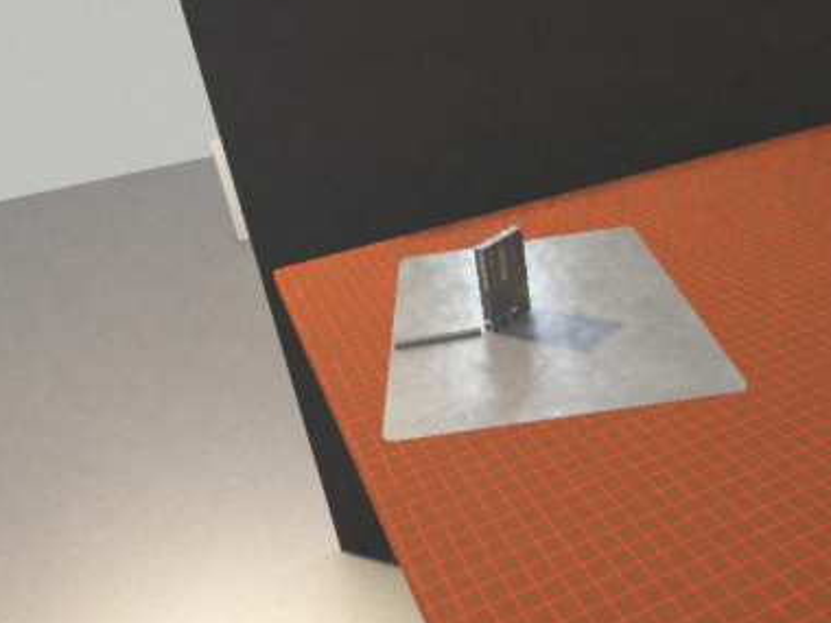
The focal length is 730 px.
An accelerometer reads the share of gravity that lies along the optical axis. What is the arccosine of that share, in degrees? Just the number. 64
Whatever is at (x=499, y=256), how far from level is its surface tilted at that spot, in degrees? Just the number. 89
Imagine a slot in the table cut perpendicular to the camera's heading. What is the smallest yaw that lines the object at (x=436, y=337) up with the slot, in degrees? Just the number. 1
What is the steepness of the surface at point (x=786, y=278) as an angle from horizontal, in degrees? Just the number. 0
